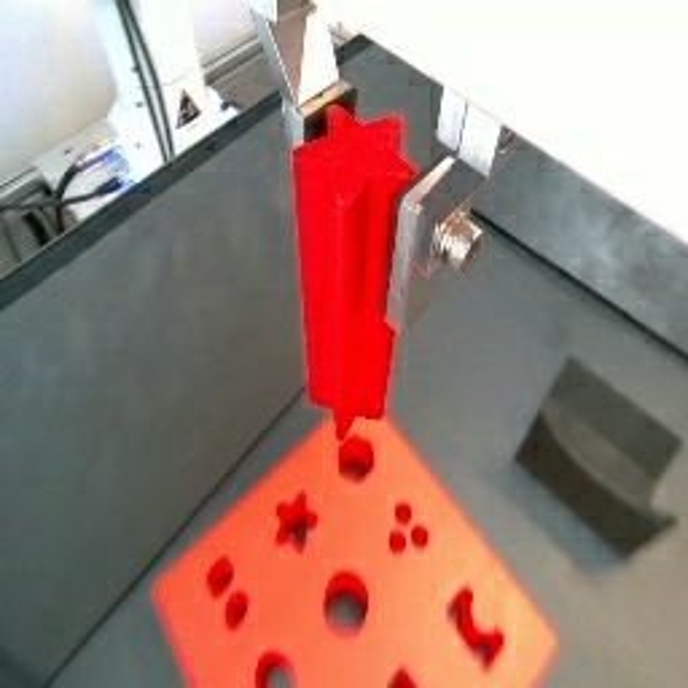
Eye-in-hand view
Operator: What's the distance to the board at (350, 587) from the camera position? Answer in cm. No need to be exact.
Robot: 36 centimeters.
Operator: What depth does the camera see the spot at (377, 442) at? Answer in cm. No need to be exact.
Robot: 40 centimeters.
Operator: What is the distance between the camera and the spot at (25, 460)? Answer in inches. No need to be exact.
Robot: 13 inches.
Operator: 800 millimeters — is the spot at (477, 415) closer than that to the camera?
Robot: Yes.
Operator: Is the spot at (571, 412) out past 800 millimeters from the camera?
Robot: No.
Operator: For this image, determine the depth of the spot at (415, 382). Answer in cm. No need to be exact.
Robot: 49 centimeters.
